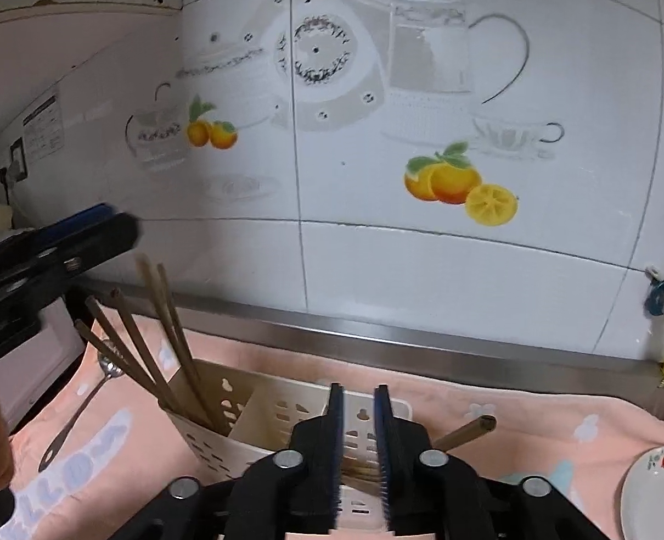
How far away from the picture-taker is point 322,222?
0.322 meters

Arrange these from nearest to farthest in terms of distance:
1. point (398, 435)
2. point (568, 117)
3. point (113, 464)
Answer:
point (398, 435)
point (568, 117)
point (113, 464)

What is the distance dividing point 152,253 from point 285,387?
0.948 feet

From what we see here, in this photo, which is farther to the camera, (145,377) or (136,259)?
(136,259)

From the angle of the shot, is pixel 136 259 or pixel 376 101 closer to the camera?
pixel 376 101

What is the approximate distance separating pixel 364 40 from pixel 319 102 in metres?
0.068

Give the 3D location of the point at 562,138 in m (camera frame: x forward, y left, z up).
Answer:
(0.213, -0.183, 0.114)

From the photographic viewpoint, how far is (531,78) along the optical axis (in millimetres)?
201

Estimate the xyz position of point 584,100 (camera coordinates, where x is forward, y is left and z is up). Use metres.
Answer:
(0.190, -0.197, 0.145)

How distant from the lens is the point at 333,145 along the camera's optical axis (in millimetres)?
282

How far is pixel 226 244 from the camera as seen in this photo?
370 mm

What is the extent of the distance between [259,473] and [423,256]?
26.6 cm

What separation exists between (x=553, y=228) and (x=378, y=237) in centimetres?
16.2

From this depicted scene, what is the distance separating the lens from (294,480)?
6.5 centimetres

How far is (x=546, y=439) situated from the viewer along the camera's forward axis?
0.994ft

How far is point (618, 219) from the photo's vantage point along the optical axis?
8.63 inches

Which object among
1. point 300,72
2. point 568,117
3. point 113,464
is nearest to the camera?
point 568,117

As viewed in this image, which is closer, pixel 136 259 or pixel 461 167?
pixel 461 167

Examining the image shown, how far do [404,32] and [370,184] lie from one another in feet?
0.455

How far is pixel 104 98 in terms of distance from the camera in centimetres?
32.3

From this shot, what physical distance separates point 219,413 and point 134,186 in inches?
11.74

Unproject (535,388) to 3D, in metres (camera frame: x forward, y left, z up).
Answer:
(0.295, -0.216, -0.121)

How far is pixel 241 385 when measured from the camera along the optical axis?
27.1cm
